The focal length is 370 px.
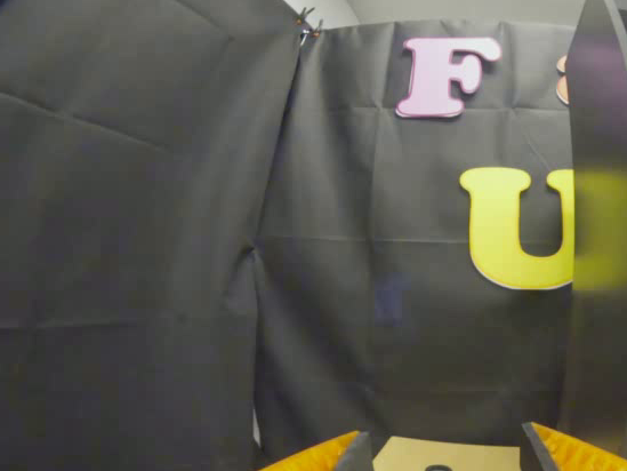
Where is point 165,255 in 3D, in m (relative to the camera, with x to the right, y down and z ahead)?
(-0.346, 0.046, 0.789)

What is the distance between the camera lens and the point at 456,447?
706mm

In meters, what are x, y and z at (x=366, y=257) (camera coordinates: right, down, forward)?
(0.130, 0.063, 0.902)

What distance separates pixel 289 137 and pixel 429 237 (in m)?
0.55

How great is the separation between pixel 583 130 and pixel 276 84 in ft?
3.08

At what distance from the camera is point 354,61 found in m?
1.08

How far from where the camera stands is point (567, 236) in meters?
0.70

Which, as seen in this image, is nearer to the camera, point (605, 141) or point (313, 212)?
point (605, 141)

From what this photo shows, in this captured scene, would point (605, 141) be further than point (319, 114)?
No

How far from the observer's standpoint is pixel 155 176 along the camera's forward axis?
30.49 inches

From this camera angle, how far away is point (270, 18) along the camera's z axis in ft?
3.49

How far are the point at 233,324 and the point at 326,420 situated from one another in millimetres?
379

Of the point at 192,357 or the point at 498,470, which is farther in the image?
the point at 192,357

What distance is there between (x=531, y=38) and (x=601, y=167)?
823 mm

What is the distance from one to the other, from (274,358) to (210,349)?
188 mm

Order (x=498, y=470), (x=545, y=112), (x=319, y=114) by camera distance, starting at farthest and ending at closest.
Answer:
(x=319, y=114)
(x=545, y=112)
(x=498, y=470)

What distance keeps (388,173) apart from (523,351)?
2.010ft

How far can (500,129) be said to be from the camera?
833 mm

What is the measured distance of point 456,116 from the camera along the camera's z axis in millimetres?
896

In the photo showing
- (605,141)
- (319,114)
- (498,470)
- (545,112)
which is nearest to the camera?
(605,141)

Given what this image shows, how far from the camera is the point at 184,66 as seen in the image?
80.6 cm

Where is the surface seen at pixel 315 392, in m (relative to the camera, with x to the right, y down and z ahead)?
(-0.022, 0.468, 0.900)

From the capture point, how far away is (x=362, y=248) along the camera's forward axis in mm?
911
